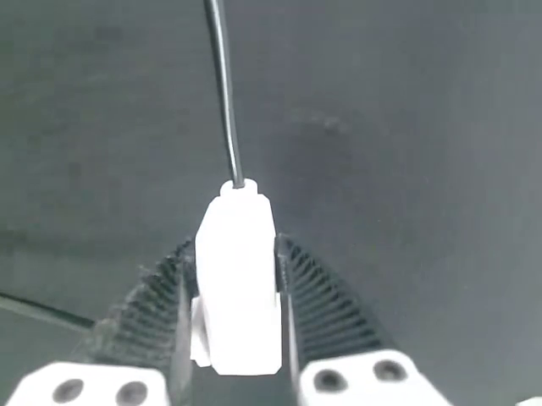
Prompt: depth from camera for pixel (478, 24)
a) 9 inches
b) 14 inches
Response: a) 9 inches

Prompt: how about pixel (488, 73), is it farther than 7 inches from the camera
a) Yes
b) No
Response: a) Yes

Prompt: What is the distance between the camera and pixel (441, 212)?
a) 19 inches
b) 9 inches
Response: b) 9 inches

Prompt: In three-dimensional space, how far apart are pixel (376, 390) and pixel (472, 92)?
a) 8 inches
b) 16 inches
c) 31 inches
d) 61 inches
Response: a) 8 inches

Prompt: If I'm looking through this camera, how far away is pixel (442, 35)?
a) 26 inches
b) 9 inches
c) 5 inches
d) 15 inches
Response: b) 9 inches

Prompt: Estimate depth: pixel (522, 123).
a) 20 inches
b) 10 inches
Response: b) 10 inches

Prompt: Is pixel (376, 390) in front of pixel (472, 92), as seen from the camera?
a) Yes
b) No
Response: a) Yes

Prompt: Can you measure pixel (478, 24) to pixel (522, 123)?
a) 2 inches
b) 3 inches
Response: b) 3 inches

